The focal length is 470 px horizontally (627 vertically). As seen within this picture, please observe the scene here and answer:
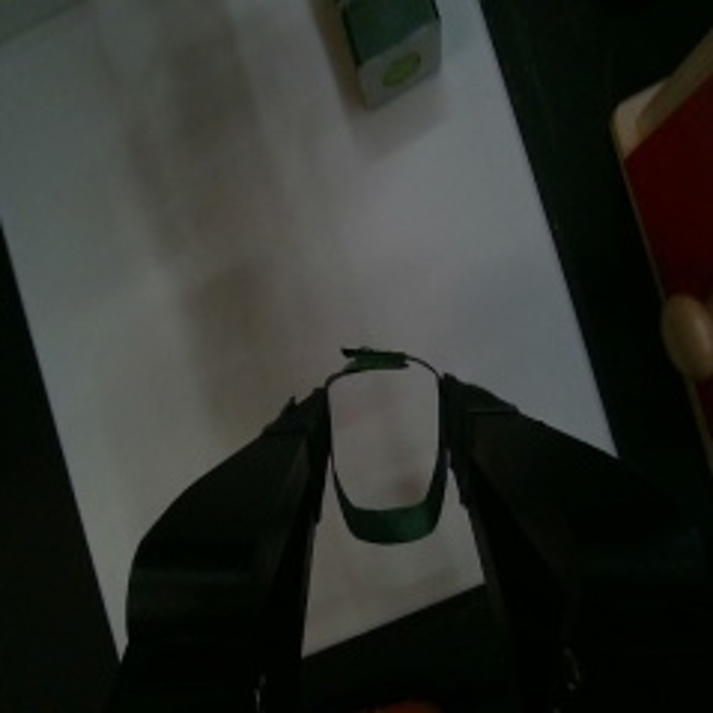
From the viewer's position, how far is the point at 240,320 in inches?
9.55

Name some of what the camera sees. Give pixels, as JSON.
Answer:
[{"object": "green band", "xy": [383, 511]}]

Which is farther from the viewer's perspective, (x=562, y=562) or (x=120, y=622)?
(x=120, y=622)

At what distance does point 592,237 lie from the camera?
212mm

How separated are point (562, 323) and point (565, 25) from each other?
0.337 feet

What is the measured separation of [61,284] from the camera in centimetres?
26.0

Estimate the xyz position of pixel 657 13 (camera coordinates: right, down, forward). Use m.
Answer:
(0.134, -0.114, 0.202)

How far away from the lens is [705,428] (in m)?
0.199

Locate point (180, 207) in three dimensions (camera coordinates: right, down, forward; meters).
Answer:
(-0.093, -0.059, 0.247)

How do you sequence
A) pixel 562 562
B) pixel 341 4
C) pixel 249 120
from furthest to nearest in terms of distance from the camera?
pixel 249 120, pixel 341 4, pixel 562 562

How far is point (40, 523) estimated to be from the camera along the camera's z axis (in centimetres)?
26.7

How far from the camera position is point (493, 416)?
0.371 ft

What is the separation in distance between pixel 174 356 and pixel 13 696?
178 millimetres

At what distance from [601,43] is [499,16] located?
1.83 inches

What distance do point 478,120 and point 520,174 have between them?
0.027m

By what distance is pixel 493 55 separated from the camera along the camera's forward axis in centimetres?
21.6

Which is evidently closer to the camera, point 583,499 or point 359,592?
point 583,499

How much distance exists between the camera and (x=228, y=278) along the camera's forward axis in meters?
0.243
